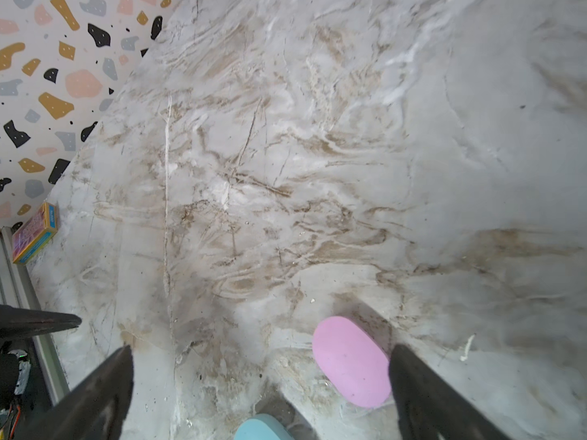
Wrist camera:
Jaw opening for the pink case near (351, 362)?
42 mm
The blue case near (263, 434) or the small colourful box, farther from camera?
the small colourful box
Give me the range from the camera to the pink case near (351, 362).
194 mm
